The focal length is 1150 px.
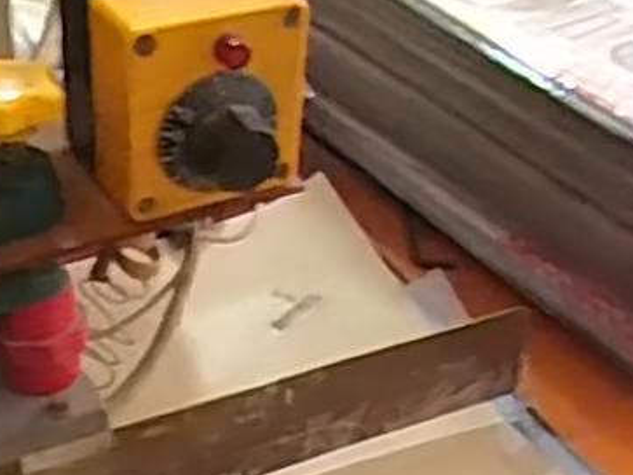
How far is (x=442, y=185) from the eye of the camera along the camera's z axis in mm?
757

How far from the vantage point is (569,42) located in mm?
664

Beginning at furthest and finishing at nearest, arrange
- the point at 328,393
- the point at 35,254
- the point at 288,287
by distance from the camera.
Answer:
1. the point at 288,287
2. the point at 328,393
3. the point at 35,254

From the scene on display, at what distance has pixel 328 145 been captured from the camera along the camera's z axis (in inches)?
32.40

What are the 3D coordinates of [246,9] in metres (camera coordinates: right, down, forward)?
(-0.024, -0.078, 0.402)

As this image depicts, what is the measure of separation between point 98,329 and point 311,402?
116 mm

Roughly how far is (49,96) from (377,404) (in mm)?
255

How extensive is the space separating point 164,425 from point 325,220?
227mm

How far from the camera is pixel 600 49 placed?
0.664m

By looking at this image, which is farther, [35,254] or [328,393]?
[328,393]

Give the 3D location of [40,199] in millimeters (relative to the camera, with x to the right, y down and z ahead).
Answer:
(-100, -13, 418)

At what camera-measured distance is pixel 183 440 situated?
0.520 metres

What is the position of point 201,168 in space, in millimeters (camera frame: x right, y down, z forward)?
(-42, -25, 422)

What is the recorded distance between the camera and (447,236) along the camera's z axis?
2.486 ft

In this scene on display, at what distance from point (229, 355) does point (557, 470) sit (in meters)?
0.187

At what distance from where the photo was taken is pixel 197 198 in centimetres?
42.6

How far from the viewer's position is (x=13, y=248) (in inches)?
16.26

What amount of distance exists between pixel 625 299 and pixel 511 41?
0.160m

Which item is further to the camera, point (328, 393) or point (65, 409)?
point (328, 393)

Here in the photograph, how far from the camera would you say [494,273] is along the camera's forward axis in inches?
28.86

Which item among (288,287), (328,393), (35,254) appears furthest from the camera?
(288,287)

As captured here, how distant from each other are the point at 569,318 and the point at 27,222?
376mm
